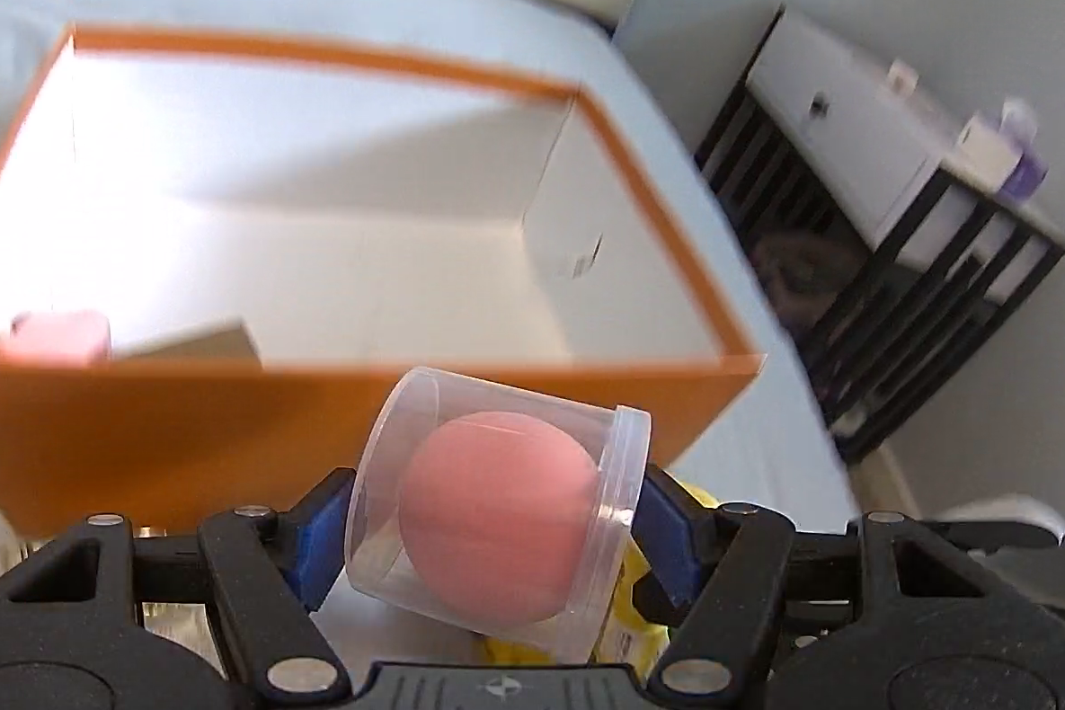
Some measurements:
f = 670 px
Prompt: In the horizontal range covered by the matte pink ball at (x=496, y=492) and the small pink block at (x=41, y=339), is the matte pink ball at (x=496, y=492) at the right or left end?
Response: Right.

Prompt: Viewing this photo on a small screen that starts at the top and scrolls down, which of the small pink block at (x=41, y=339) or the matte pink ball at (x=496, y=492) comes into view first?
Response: The small pink block.

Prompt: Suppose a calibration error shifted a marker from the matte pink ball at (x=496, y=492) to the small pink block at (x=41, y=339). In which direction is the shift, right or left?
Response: Left.

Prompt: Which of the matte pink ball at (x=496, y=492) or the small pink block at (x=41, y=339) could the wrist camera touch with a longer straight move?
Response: The small pink block.

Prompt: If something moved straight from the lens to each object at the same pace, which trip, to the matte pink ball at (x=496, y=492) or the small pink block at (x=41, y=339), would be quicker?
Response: The matte pink ball.

